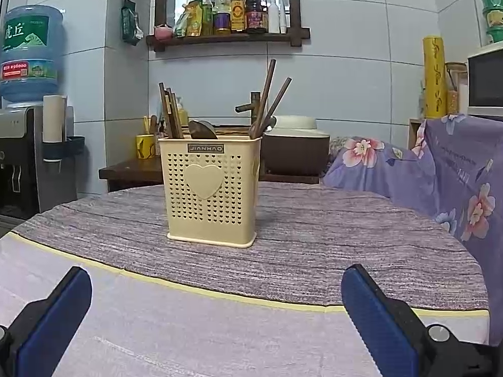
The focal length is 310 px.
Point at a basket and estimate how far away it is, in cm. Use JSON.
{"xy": [210, 178], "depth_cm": 43.4}
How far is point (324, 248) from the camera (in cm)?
42.4
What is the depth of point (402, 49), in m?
1.199
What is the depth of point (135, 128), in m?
1.408
